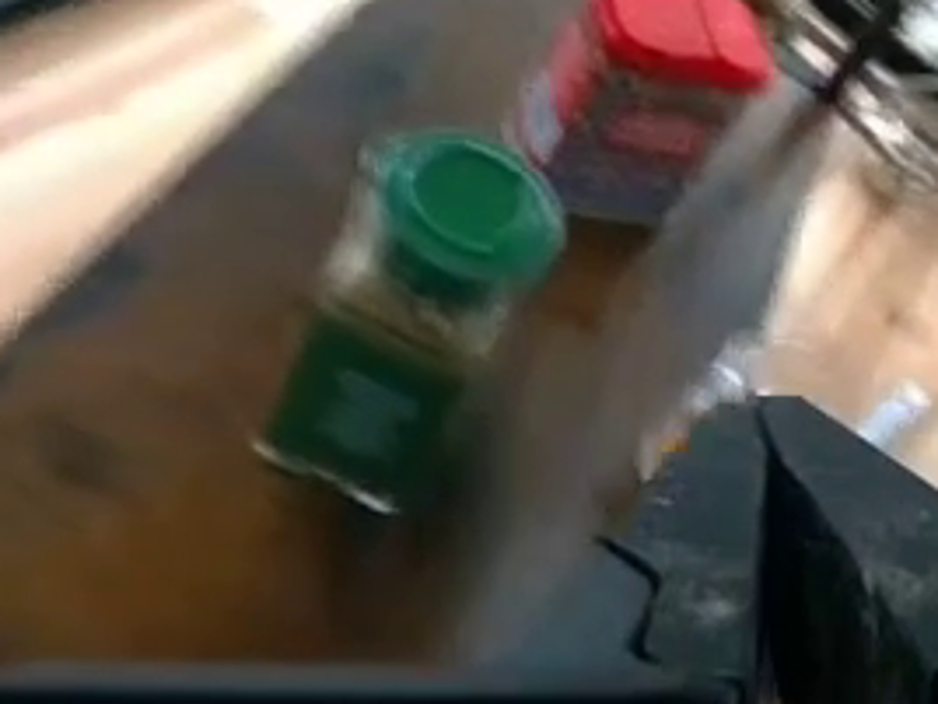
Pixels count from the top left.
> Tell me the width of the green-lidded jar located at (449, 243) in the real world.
Something like 4 cm.
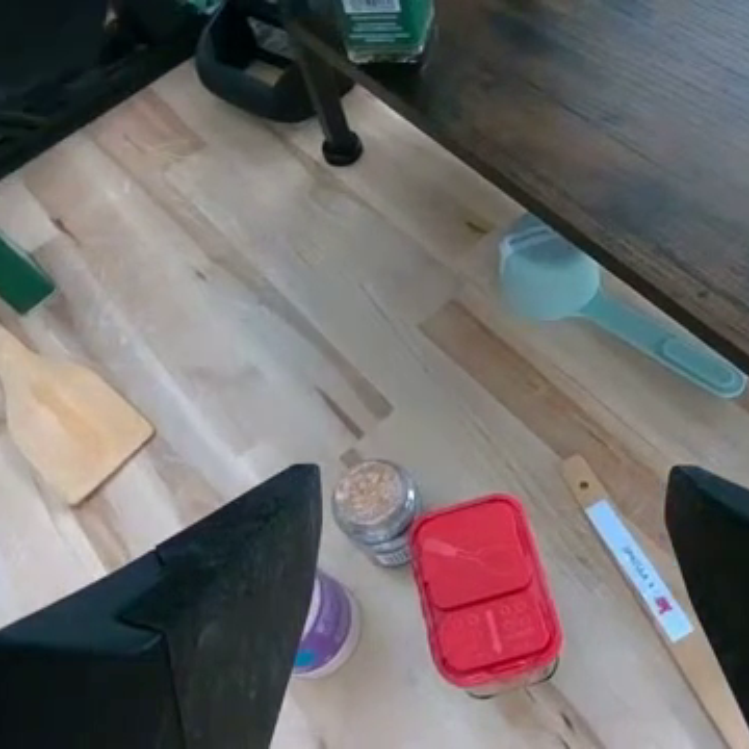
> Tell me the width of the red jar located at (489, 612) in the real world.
Something like 5 cm.
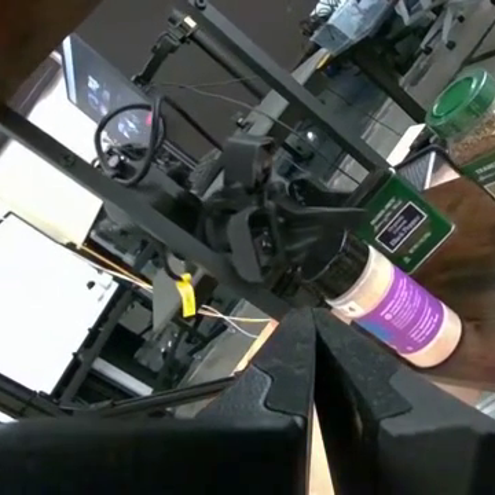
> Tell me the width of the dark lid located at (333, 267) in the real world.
Something like 5 cm.
